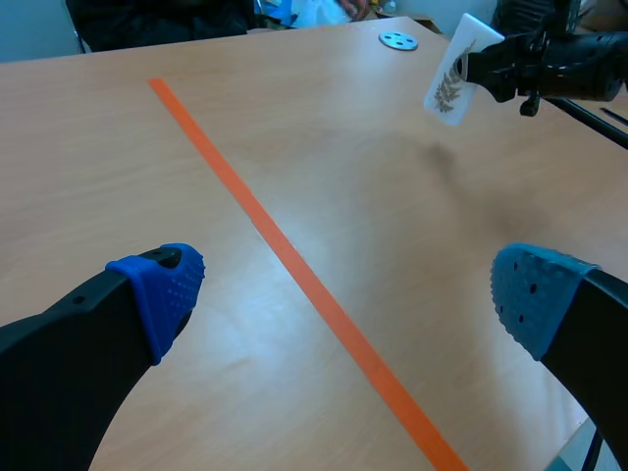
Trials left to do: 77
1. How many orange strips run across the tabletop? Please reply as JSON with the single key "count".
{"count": 1}
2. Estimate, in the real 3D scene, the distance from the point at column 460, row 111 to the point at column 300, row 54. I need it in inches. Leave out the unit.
10.7
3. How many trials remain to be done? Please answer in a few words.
77 trials
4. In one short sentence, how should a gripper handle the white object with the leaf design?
It should be held gently yet securely so that it is neither crushed nor dropped.
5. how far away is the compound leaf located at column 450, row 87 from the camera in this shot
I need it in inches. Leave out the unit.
17.7
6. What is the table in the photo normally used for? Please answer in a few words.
Supporting objects or work
